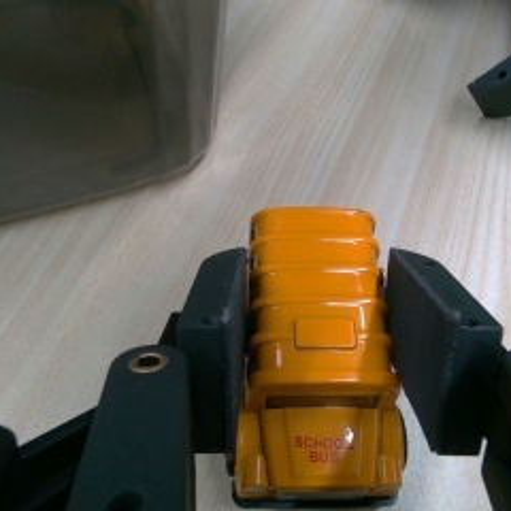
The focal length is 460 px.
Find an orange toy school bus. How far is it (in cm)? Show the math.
Pixel: (318, 437)
Opposite edges: (248, 353), (388, 353)
Apparent span = 388 - 248 = 140 px
Real span ~ 2.5 cm
Depth = focal length * real span / apparent span = 460 * 2.5 / 140 = 8.2 cm
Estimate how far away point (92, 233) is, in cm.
14.3
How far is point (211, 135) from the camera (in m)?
0.16
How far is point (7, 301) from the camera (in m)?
0.13
